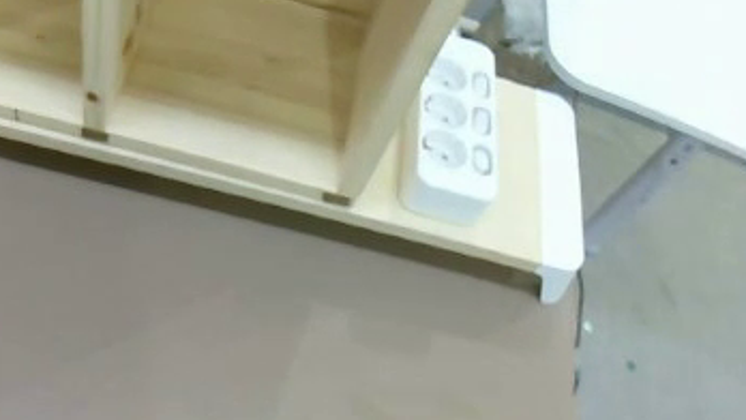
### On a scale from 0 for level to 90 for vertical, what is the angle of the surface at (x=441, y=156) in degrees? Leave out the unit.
2

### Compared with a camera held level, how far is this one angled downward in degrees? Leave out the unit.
54

